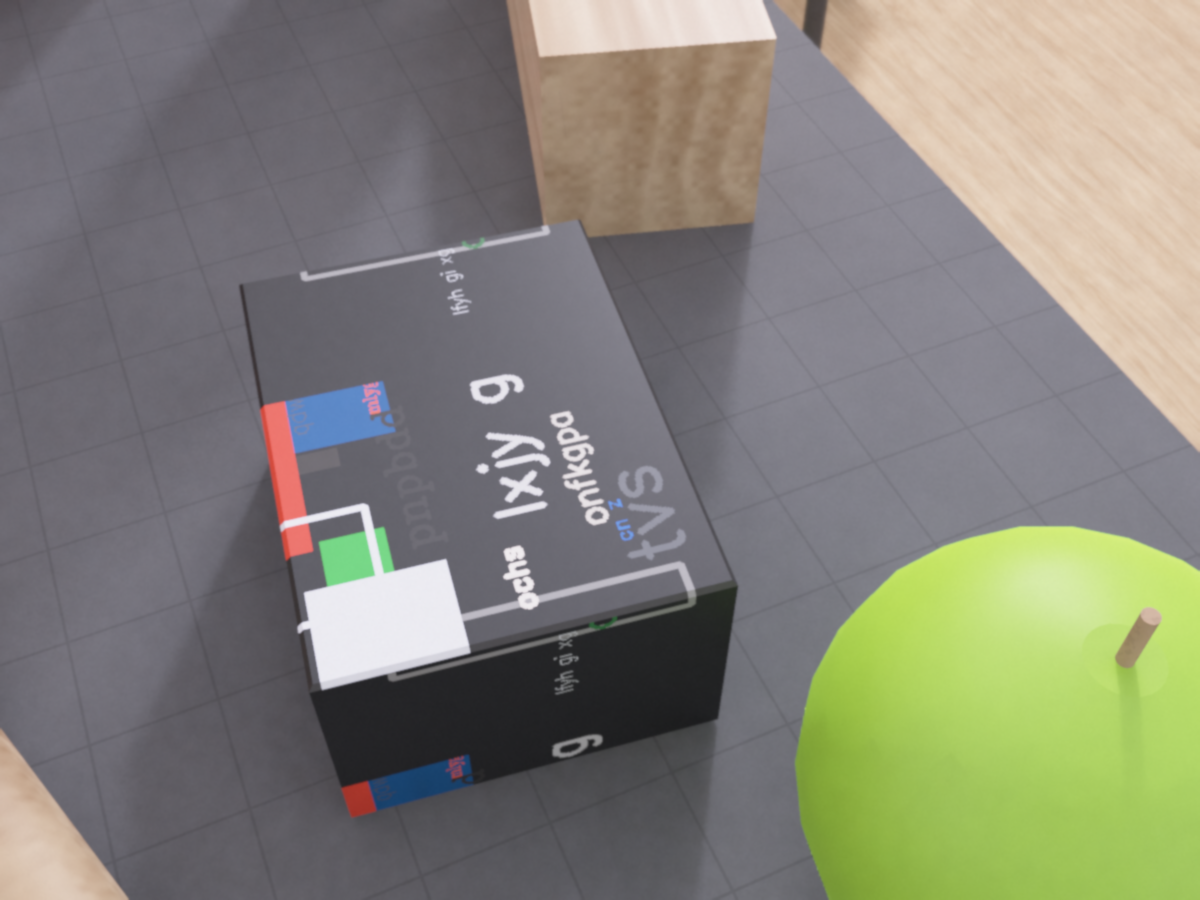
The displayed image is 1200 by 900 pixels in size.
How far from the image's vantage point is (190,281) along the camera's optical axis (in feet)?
1.01

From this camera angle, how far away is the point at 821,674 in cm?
19.3

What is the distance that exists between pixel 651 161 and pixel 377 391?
107mm

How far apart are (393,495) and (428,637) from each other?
0.090 ft

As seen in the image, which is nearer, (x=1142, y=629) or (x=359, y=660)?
(x=1142, y=629)

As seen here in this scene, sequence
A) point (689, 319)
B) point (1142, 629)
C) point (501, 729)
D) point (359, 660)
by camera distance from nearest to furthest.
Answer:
point (1142, 629) < point (359, 660) < point (501, 729) < point (689, 319)

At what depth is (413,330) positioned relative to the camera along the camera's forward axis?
0.23m

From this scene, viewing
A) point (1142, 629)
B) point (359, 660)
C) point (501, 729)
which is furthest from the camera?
point (501, 729)

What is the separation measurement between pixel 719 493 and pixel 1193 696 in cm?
11.8

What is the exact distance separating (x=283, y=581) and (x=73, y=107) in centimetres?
17.0

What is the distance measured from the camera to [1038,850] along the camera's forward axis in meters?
0.16

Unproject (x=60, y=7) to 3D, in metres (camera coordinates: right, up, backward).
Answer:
(-0.156, 0.128, -0.380)

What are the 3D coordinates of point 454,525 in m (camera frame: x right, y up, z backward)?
(-0.023, -0.012, -0.207)

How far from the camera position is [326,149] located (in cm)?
33.8

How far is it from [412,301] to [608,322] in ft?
0.12

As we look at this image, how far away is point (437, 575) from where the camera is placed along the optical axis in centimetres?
20.1

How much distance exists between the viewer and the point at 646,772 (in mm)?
228

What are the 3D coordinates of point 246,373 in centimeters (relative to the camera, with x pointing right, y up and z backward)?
(-7.8, 1.7, -28.8)

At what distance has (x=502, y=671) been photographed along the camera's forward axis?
0.657 ft

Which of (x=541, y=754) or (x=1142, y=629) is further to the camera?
(x=541, y=754)

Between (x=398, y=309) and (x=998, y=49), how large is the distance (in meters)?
1.94

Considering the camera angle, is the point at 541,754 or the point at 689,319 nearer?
the point at 541,754

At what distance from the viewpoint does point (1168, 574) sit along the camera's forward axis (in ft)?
0.58
